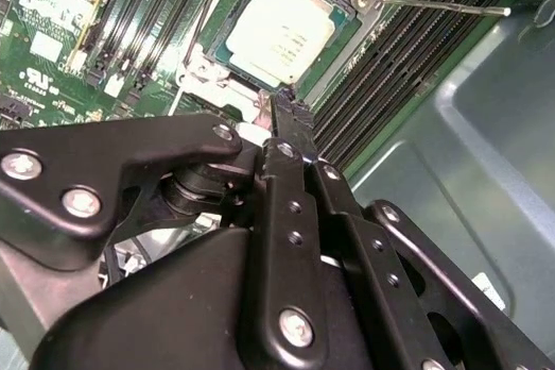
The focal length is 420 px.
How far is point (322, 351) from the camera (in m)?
0.062
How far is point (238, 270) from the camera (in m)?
0.078
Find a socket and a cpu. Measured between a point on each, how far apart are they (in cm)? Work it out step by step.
Socket: pixel (229, 10), depth ≈ 20.1 cm
Cpu: pixel (280, 35), depth ≈ 20.2 cm
Offset in the image plane ≈ 2.7 cm
Depth offset = 20.2 − 20.1 = 0.1 cm
Total distance = √(offset in the image plane² + depth offset²) = √(2.7² + 0.1²) = 2.7 cm
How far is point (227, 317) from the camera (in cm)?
6.7
